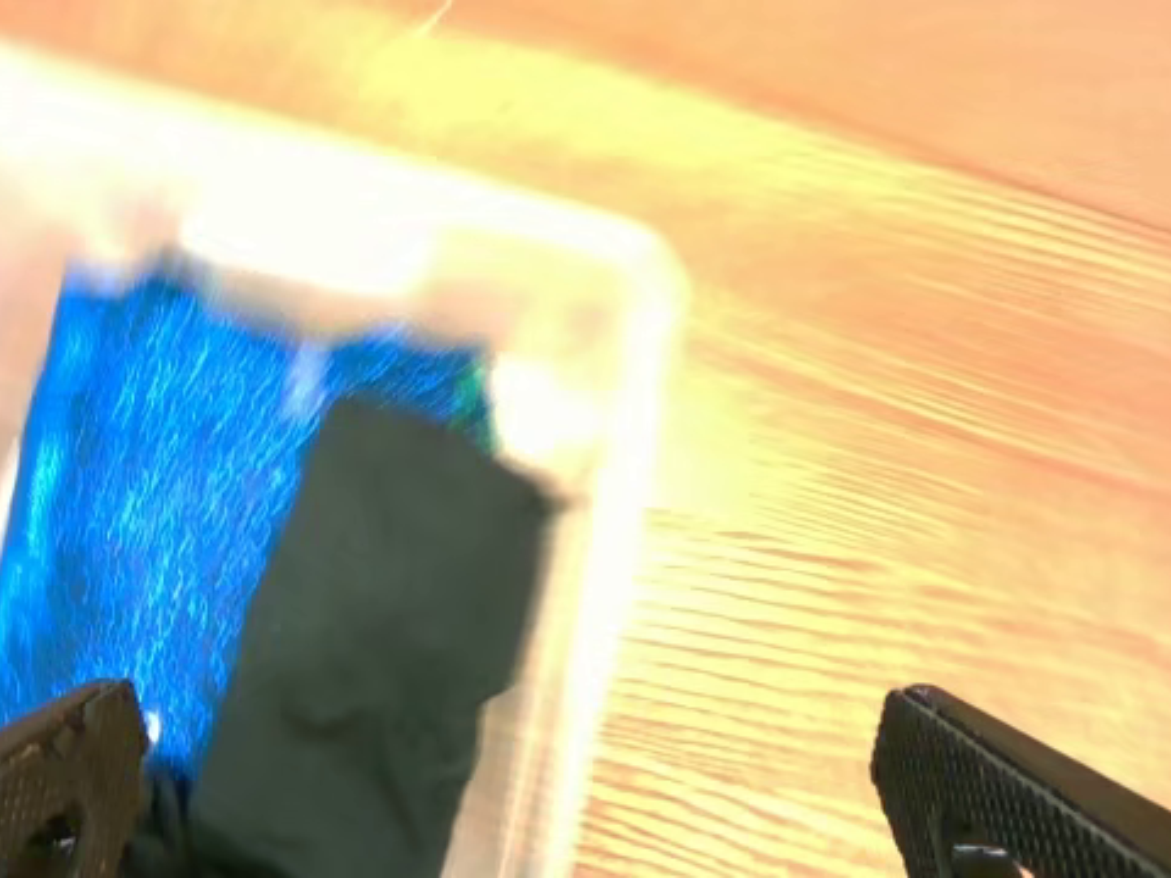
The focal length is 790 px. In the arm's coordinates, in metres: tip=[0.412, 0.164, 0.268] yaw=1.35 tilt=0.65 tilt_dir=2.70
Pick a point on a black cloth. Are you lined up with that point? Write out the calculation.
Black cloth: pixel (398, 584)
Going straight down, the gripper lands at: (418, 637)
Offset right in the picture ≈ -0.009 m
Offset up in the picture ≈ 0.021 m
Picture right, in the arm's axes = (cos(yaw), sin(yaw)) = (cos(1.35), sin(1.35)) = (0.219, 0.976)
Picture up, in the arm's axes = (-sin(yaw), cos(yaw)) = (-0.976, 0.219)
Move = offset right * picture right + offset up * picture up = -0.009 * (0.219, 0.976) + 0.021 * (-0.976, 0.219) = (-0.022, -0.004) m
Goal = tip + move = (0.412, 0.164) + (-0.022, -0.004) = (0.390, 0.160) m
Length of the move = sqrt((-0.022)^2 + (-0.004)^2) = 0.022 m
Lined up (within 0.02 m)? 0.022 >= 0.02, so no
